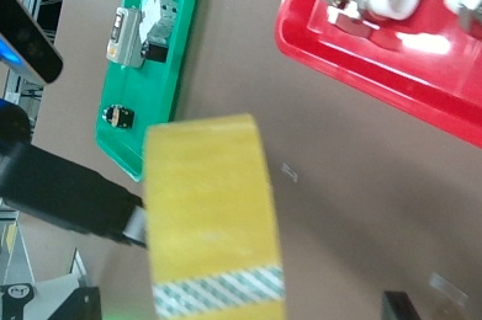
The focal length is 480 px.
From the hand's current position, the tape at x=216, y=262 is to the left.
